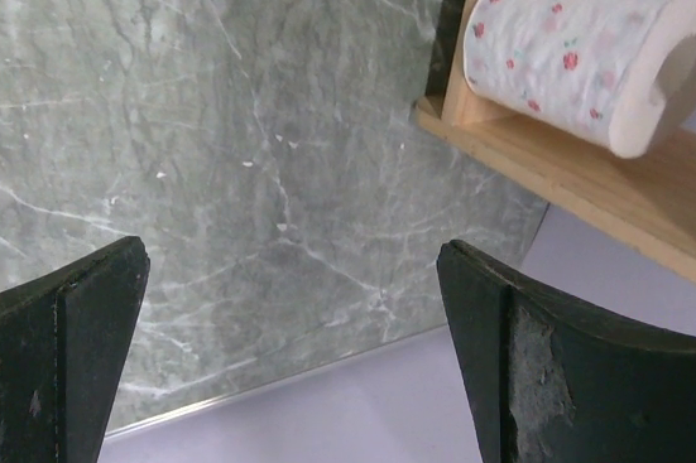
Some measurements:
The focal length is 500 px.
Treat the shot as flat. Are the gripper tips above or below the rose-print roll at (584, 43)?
below
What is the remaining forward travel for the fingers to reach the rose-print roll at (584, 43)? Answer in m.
0.153
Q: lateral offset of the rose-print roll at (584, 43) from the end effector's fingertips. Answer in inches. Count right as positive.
6.1
